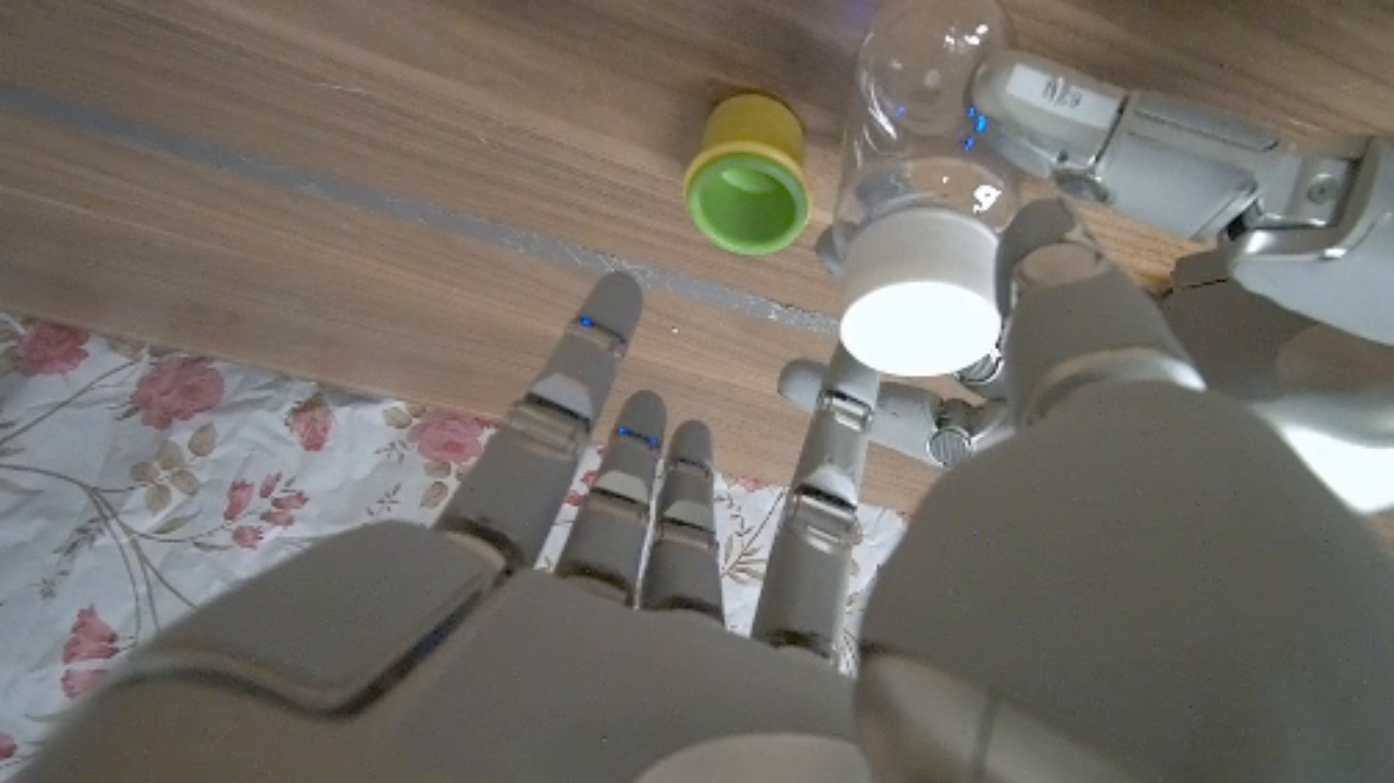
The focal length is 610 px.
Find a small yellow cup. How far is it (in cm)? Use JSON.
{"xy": [745, 172], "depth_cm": 25.6}
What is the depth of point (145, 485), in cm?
47.6
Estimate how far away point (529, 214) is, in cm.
32.3
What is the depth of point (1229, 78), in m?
0.23
